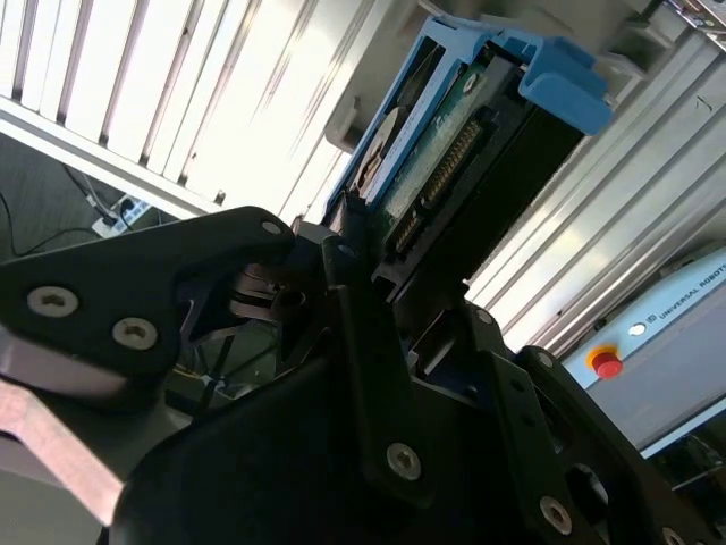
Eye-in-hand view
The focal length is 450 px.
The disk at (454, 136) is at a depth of 4.5 inches.
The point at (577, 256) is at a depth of 19.2 inches.
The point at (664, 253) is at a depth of 19.1 inches.
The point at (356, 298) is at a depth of 3.7 inches.
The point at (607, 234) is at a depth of 18.6 inches.
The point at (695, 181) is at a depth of 17.3 inches.
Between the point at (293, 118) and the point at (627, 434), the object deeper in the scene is the point at (627, 434).
